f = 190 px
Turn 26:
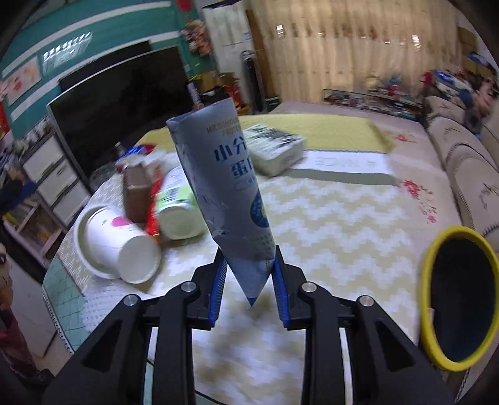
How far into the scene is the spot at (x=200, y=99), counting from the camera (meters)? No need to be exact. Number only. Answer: 1.9
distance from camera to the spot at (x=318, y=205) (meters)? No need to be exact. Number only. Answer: 0.2
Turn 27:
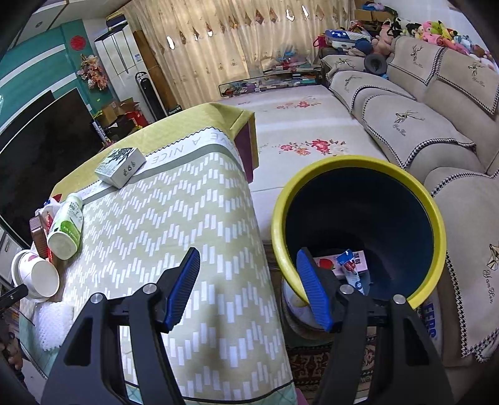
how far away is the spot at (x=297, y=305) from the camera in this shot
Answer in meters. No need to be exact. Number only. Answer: 0.4
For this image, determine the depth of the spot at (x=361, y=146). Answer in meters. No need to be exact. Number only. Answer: 1.0
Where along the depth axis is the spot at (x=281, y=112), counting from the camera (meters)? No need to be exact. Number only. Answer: 1.5
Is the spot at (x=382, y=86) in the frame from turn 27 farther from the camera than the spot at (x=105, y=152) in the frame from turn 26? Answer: no
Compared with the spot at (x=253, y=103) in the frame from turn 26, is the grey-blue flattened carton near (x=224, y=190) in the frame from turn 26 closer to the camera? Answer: yes
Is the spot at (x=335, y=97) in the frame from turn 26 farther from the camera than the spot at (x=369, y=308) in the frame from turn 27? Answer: yes
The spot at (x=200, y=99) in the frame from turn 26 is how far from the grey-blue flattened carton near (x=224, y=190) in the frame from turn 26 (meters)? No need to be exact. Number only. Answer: 2.2
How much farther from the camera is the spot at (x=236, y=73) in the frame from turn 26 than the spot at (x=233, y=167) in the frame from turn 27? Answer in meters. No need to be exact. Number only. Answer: 1.8
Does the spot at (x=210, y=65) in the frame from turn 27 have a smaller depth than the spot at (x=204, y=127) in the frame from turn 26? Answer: no
